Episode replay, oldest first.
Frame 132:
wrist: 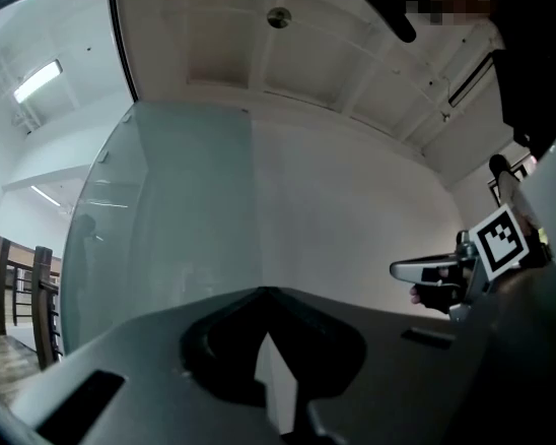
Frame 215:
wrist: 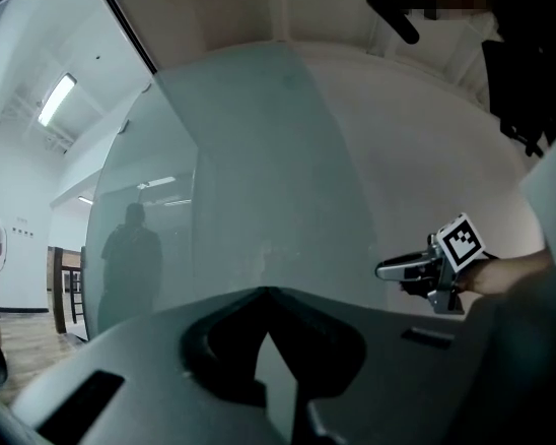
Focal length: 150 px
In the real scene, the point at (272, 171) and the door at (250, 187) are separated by 7 cm, point to point.
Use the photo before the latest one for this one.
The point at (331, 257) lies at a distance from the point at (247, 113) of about 117 cm.
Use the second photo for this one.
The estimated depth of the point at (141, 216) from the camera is 34 cm.
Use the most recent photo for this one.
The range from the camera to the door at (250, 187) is 38 cm.
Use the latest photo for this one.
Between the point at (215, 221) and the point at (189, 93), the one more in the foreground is the point at (215, 221).
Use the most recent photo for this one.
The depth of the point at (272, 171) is 39 cm.
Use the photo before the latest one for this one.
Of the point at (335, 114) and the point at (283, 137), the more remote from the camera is the point at (335, 114).
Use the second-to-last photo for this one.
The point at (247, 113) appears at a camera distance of 95 cm.
